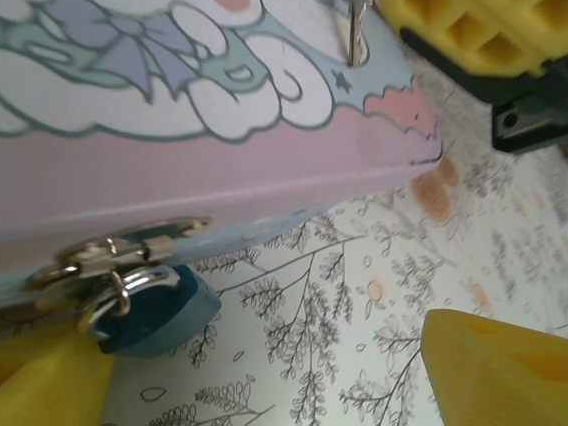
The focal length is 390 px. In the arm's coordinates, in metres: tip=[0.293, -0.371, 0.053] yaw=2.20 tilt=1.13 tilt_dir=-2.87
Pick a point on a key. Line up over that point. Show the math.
Key: at (355, 6)
Where the gripper would land: (199, 350)
Gap right in the picture ≈ -0.006 m (as if seen from straight overhead; perspective puts the point's pixel right of the landing spot)
Gap up in the picture ≈ 0.065 m
Picture right, in the arm's axes = (cos(yaw), sin(yaw)) = (cos(2.20), sin(2.20)) = (-0.589, 0.808)
Picture up, in the arm's axes = (-sin(yaw), cos(yaw)) = (-0.808, -0.589)
Move = gap right × picture right + gap up × picture up = -0.006 × (-0.589, 0.808) + 0.065 × (-0.808, -0.589) = (-0.049, -0.043) m
Goal = tip + move = (0.293, -0.371) + (-0.049, -0.043) = (0.244, -0.414) m
Length of the move = √((-0.049)² + (-0.043)²) = 0.065 m
Lined up before moving (within 0.02 m)? 0.065 ≥ 0.02, so no
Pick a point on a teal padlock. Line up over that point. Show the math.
Teal padlock: at (151, 311)
Where the gripper would land: (199, 350)
Gap right in the picture ≈ -0.027 m
Gap up in the picture ≈ 0.001 m
Picture right, in the arm's axes = (cos(yaw), sin(yaw)) = (cos(2.20), sin(2.20)) = (-0.589, 0.808)
Picture up, in the arm's axes = (-sin(yaw), cos(yaw)) = (-0.808, -0.589)
Move = gap right × picture right + gap up × picture up = -0.027 × (-0.589, 0.808) + 0.001 × (-0.808, -0.589) = (0.015, -0.022) m
Goal = tip + move = (0.293, -0.371) + (0.015, -0.022) = (0.308, -0.393) m
Length of the move = √(0.015² + (-0.022)²) = 0.027 m
Lined up before moving (within 0.02 m)? 0.027 ≥ 0.02, so no
